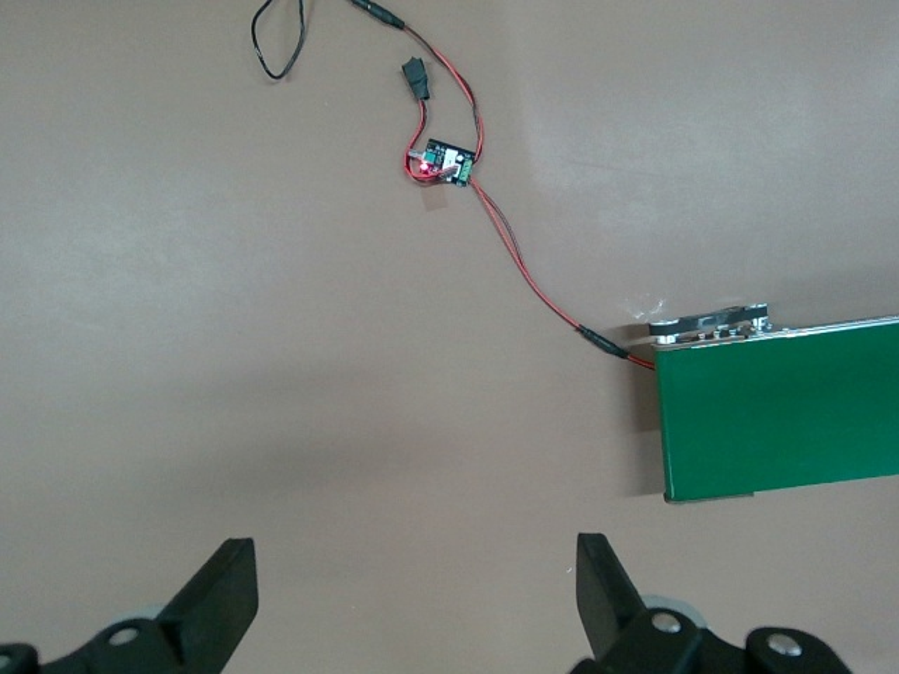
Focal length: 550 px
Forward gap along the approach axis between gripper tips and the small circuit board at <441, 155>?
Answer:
39.5 centimetres
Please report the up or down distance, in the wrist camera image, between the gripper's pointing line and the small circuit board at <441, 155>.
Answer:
21.5 centimetres up
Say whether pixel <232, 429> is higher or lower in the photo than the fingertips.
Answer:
higher
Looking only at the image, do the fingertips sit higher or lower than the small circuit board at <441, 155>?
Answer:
lower
